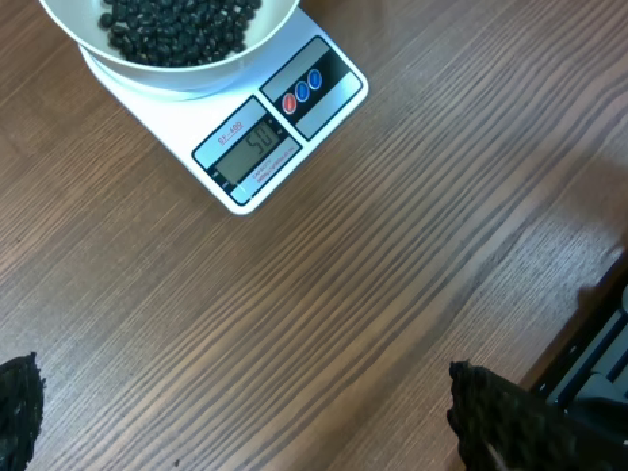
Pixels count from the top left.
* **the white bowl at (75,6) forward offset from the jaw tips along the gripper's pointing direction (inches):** 9.9
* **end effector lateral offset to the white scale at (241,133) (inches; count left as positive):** +0.4
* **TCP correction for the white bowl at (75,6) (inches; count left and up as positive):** [+4.7, +3.1]
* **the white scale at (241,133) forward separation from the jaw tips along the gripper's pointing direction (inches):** 10.0
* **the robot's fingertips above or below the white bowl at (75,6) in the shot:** below
